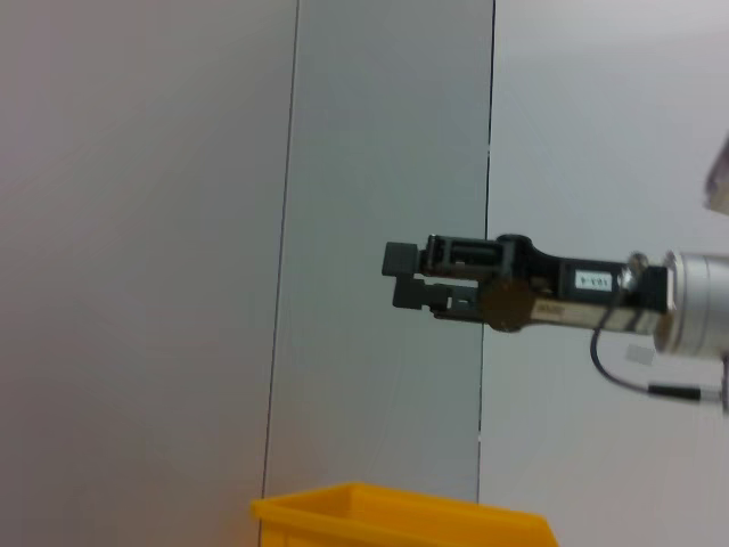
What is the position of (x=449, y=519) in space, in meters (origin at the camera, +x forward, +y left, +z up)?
(0.578, -0.077, -0.201)

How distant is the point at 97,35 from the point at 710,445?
2.425ft

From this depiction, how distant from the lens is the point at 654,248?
0.84 m

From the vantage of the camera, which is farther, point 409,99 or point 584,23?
point 584,23

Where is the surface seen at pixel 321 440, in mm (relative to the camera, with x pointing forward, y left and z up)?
(664, 33, -157)

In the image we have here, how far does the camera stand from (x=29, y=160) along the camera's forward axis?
442mm

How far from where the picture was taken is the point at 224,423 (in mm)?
566

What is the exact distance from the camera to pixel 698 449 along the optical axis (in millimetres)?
790

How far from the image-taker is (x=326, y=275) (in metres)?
0.68

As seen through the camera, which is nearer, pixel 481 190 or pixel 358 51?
pixel 358 51

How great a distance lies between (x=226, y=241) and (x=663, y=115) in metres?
0.59

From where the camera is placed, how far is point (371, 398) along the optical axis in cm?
73.2

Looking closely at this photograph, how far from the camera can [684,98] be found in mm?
851

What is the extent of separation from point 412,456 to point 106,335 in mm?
424

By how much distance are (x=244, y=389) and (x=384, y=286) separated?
0.23m

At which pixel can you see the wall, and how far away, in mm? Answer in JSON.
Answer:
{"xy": [149, 228], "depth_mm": 513}

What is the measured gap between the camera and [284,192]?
63.3 cm

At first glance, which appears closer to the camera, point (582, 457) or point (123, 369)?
point (123, 369)
